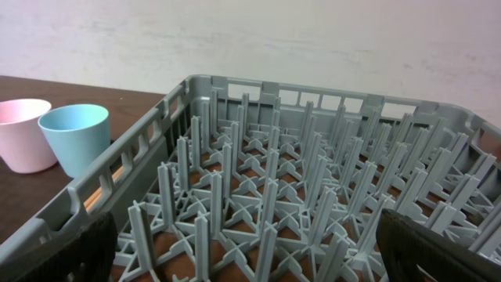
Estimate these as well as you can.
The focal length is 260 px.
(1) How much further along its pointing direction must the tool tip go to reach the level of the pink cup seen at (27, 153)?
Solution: 8.4in
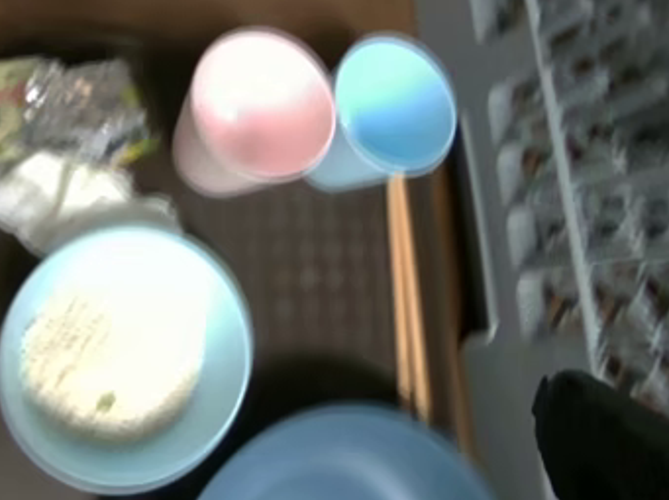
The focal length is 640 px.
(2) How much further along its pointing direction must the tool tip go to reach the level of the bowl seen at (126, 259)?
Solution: 7.9in
